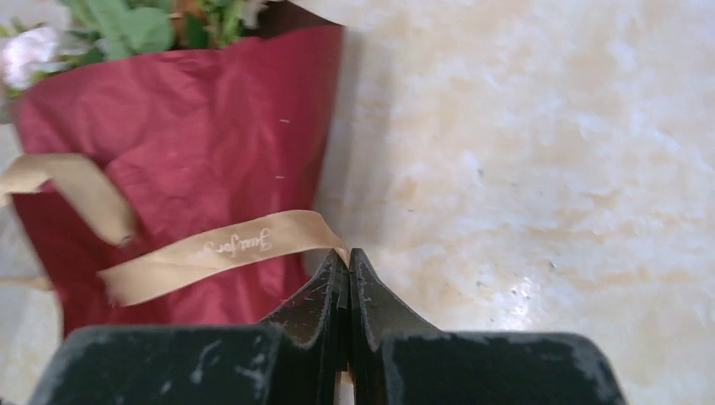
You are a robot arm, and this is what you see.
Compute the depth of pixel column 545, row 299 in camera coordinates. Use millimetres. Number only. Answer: 256
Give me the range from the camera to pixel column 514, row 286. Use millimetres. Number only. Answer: 262
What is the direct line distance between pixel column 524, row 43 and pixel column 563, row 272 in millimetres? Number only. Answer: 176
